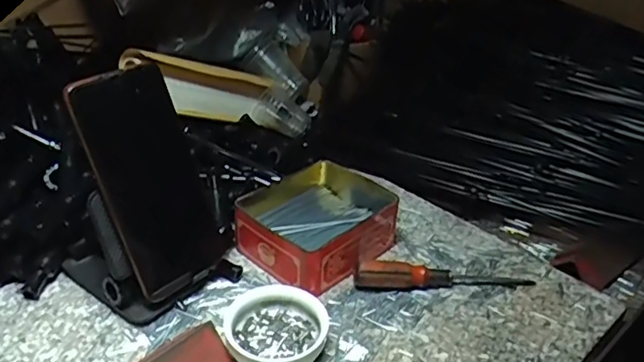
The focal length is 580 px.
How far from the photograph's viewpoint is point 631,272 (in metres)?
0.549

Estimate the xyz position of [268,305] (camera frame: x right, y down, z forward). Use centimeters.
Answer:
(-4.1, 9.4, 44.2)

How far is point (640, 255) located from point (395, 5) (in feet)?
1.653

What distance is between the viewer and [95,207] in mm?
410

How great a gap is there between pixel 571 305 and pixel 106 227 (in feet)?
1.214

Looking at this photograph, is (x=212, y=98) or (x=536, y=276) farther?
(x=212, y=98)

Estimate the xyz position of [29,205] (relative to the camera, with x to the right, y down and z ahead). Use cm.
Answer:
(-24.3, 2.0, 48.2)

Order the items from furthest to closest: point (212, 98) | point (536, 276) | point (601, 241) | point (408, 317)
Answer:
point (212, 98) → point (601, 241) → point (536, 276) → point (408, 317)

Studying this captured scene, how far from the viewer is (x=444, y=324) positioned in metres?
0.452

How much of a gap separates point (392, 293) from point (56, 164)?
12.13 inches

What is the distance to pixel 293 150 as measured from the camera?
66.1 cm

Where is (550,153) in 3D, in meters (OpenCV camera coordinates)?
(0.241, -0.029, 0.612)

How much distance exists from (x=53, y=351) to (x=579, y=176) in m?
0.503

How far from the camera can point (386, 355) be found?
423 mm

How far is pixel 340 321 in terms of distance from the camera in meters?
0.449

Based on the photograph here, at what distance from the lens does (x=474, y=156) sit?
2.076 feet

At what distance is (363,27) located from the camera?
2.626ft

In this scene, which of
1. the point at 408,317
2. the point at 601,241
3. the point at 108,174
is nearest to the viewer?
the point at 108,174

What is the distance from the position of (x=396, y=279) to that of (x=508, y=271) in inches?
4.23

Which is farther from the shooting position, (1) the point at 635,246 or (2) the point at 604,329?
(1) the point at 635,246

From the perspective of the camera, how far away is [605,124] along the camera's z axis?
606 mm

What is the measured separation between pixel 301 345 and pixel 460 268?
0.569 ft

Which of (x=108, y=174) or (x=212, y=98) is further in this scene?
(x=212, y=98)
